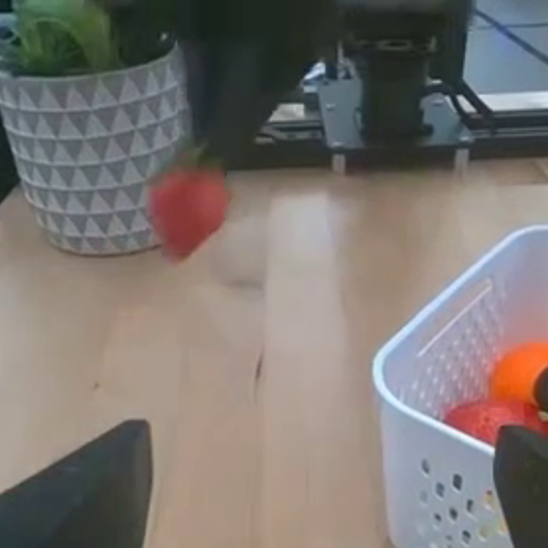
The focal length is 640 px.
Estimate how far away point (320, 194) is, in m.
0.538
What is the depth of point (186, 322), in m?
0.397
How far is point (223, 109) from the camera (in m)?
0.263
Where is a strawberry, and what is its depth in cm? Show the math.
Pixel: (190, 194)
Opposite edges: (154, 226), (227, 193)
Span in pixels = sqrt((227 - 154)**2 + (226 - 193)**2) = 80 px
Physical span ~ 3.5 cm
Depth = focal length * physical span / span in pixels = 640 * 3.5 / 80 = 28.0 cm
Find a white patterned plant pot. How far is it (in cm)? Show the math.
Pixel: (95, 127)
Opposite edges: (87, 76), (105, 255)
Span in pixels = sqrt((105 - 87)**2 + (255 - 76)**2) = 180 px
Physical span ~ 12.2 cm
Depth = focal length * physical span / span in pixels = 640 * 12.2 / 180 = 43.4 cm
